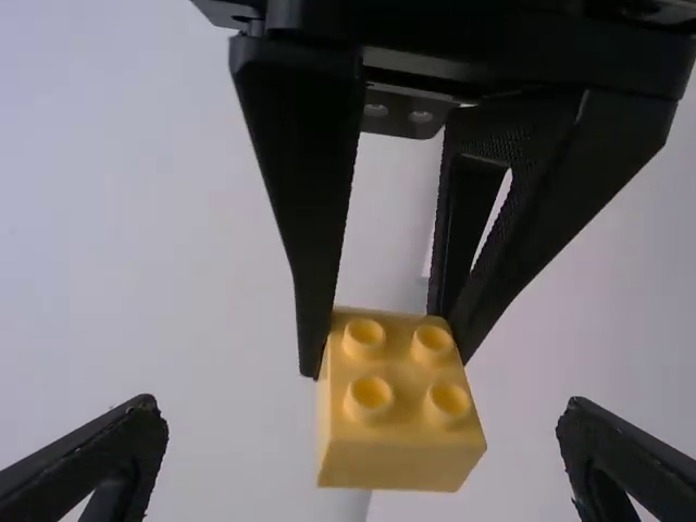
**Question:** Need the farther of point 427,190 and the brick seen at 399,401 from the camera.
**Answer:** It would be point 427,190.

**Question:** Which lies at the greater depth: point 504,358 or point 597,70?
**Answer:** Point 504,358, by depth.

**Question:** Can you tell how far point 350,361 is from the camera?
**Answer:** Looks like 89 mm.

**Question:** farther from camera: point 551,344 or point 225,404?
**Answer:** Point 225,404.

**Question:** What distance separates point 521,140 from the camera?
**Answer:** The depth is 84 mm.

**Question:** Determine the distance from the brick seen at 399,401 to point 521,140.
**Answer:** Just about 57 mm.

